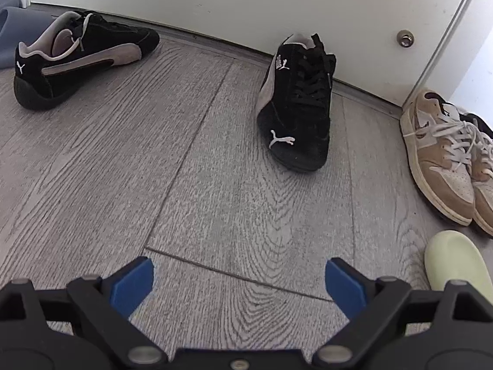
Query: In the horizontal range covered by the black sneaker @ (294, 100) and the tan sneaker @ (438, 141), is the black sneaker @ (294, 100) at the left or right end?
Result: left
Query: When passing the black sneaker @ (294, 100) over to the tan sneaker @ (438, 141), does the object travel rightward in the photo?
Result: yes
